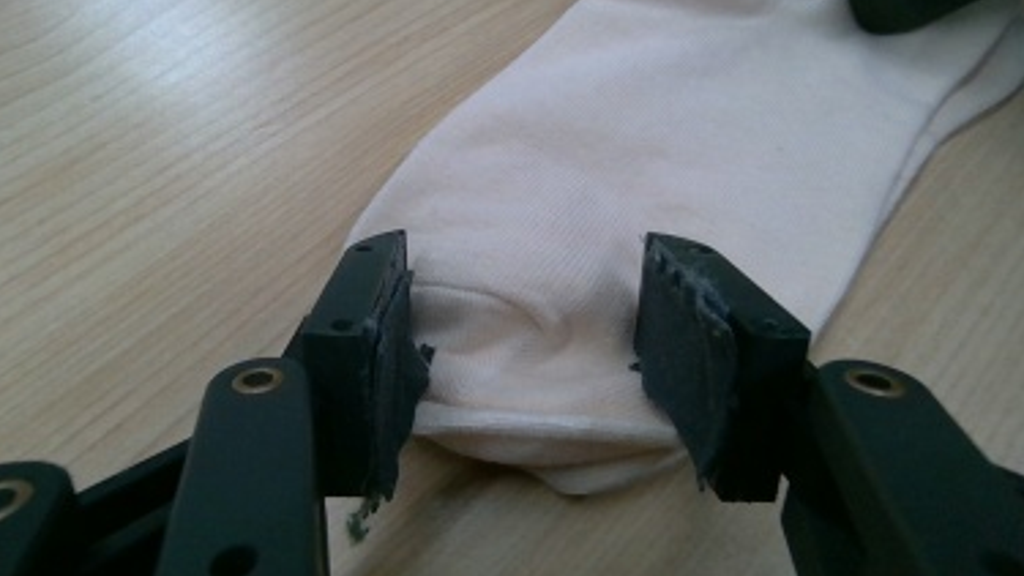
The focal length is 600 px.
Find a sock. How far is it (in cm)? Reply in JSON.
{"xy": [705, 116], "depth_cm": 12.7}
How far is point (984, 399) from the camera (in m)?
0.107
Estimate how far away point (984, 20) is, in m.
0.151
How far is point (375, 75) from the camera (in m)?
0.149
